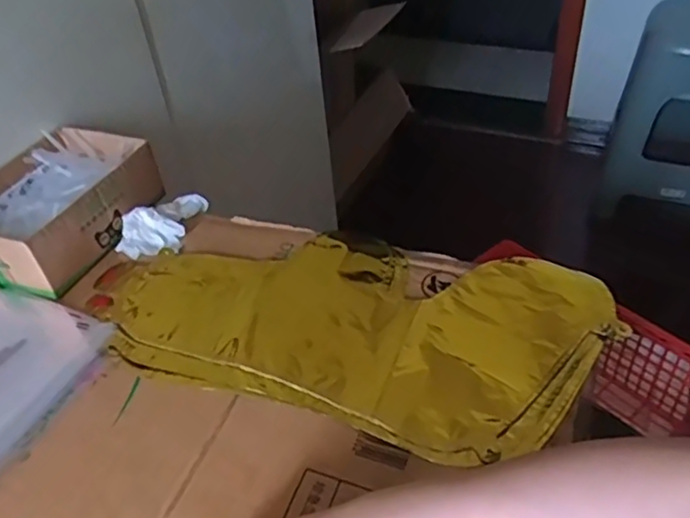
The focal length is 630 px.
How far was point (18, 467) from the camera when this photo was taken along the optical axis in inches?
18.32

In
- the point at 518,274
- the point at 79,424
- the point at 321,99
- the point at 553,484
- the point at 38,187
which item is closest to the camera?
the point at 553,484

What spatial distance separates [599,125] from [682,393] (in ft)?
5.871

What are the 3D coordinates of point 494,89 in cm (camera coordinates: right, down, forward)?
(66.4, -75.3, 281.5)

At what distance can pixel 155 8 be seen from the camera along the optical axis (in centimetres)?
134.7

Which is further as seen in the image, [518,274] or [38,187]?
[38,187]

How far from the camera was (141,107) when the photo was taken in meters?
0.832

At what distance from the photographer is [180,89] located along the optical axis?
56.59 inches

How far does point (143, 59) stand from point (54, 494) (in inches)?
22.61

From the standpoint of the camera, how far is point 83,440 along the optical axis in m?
0.476

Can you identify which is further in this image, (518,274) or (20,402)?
(518,274)

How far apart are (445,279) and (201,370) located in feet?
0.756

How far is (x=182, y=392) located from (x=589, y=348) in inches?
12.89

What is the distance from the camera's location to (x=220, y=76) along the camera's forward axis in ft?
4.642

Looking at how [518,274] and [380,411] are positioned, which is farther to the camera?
[518,274]

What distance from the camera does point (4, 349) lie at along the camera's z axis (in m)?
0.558

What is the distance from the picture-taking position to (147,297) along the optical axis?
22.69 inches

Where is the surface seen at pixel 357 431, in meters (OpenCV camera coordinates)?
(0.009, 0.126, 0.462)

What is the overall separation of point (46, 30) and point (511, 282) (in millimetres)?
580

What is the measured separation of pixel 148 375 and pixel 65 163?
11.62 inches

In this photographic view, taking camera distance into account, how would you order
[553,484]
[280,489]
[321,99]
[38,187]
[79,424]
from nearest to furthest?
[553,484], [280,489], [79,424], [38,187], [321,99]

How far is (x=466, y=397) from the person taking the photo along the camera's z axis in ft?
1.554

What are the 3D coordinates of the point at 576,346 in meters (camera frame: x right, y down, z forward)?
(0.186, 0.070, 0.509)
